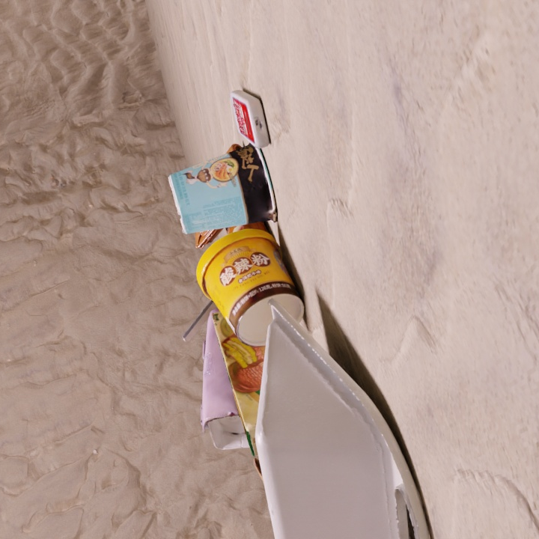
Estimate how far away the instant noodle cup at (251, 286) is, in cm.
88.4
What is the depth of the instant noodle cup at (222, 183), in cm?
88.3
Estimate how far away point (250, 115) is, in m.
0.804
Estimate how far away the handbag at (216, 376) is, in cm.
112.0
